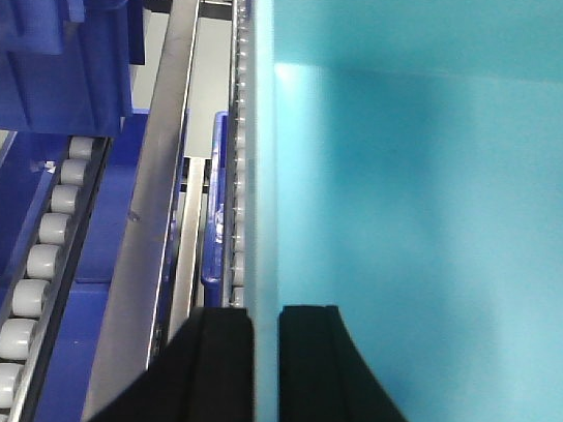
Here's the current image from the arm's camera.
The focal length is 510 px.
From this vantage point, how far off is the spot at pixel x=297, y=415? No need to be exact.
approx. 8 centimetres
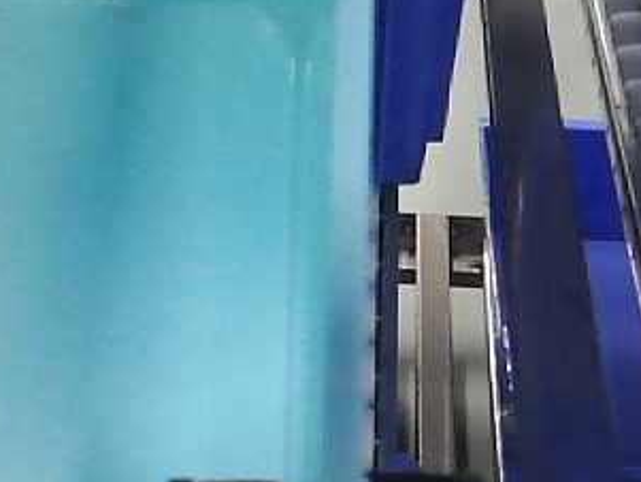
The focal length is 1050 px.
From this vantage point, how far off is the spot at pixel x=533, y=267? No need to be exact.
approx. 50 centimetres
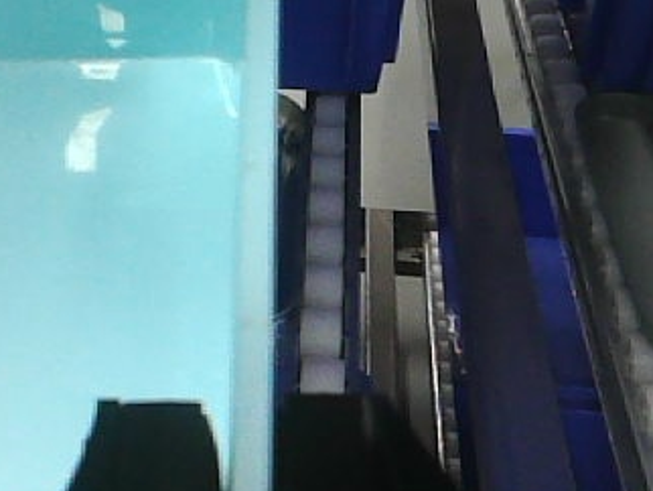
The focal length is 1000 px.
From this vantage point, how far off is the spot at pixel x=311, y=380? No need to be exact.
approx. 55 centimetres
